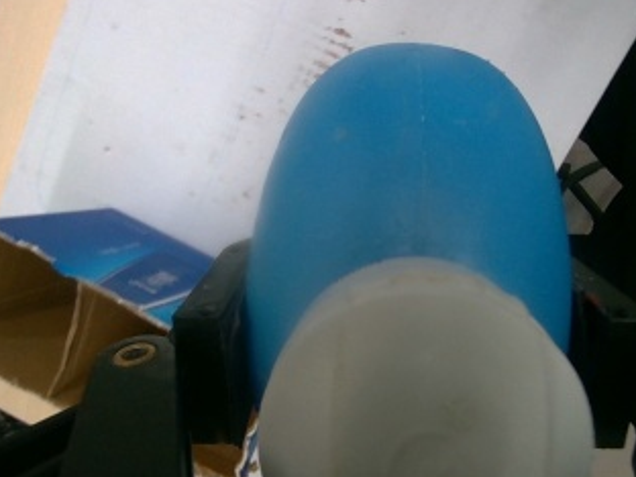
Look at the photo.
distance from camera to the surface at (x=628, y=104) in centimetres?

48.1

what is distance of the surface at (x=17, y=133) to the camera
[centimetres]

49.9

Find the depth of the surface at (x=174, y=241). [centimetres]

46.7

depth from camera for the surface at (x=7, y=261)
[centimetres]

38.0

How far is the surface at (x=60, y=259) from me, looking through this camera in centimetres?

32.8

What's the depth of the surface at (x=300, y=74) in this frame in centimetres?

42.8

